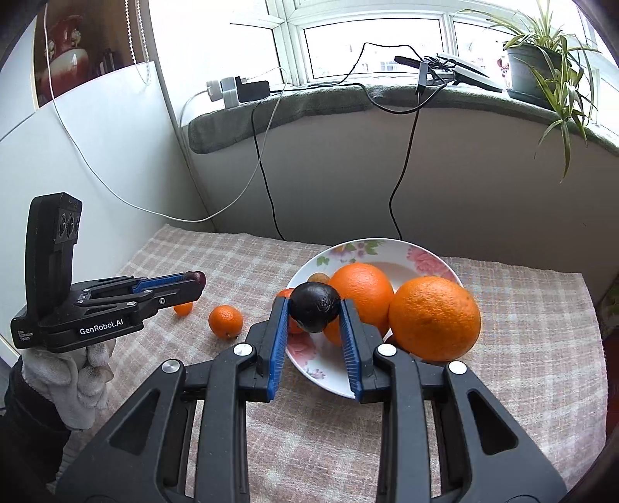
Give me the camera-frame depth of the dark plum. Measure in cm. 11
